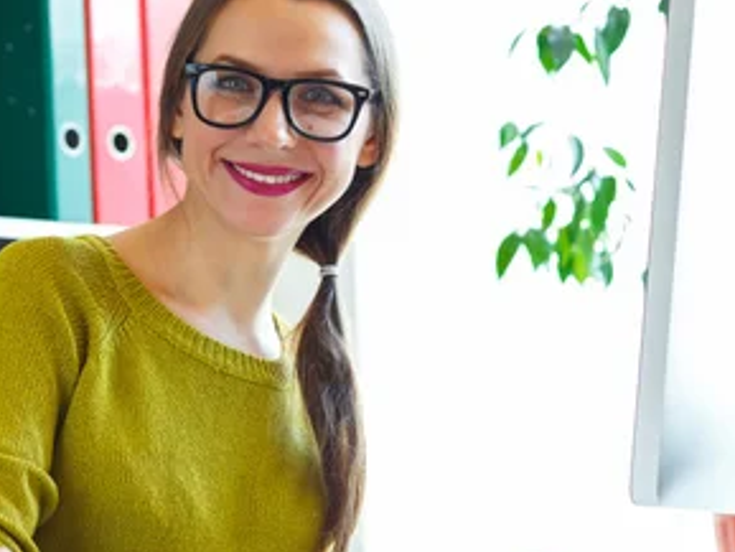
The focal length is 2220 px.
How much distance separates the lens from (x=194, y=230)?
186 centimetres

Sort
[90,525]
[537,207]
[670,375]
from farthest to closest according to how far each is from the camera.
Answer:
[537,207] → [90,525] → [670,375]

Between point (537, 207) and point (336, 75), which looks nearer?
point (336, 75)

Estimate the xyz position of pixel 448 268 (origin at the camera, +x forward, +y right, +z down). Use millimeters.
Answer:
(3114, 114, -11)

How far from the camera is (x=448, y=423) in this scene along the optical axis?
10.2 ft

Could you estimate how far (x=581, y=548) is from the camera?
10.3 ft

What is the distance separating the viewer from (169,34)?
9.65ft

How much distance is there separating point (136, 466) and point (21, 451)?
138 millimetres

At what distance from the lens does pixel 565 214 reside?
2.93 meters

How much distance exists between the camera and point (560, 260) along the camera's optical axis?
2.73 m

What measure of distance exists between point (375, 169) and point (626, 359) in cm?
133

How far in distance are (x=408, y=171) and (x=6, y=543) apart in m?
1.63

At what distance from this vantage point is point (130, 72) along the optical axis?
2883 mm

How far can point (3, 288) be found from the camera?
1746 millimetres

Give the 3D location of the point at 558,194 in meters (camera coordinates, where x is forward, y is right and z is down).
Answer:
(2.83, 0.24, -0.10)

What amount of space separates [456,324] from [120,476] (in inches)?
56.4

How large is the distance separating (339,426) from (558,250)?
2.96 feet

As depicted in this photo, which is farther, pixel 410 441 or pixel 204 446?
pixel 410 441

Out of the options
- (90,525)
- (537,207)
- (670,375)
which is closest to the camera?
(670,375)

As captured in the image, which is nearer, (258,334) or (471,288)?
(258,334)

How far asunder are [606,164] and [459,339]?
329 millimetres

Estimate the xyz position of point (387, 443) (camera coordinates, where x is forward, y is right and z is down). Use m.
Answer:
(3.07, 0.03, 0.23)

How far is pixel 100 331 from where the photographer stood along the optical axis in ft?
5.79
